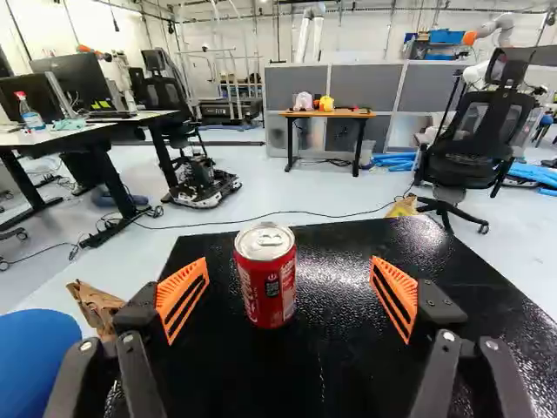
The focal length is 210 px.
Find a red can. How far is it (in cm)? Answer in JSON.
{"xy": [264, 247], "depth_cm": 18.3}
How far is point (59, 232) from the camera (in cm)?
168.9
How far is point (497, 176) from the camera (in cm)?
145.0
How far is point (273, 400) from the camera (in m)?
0.173
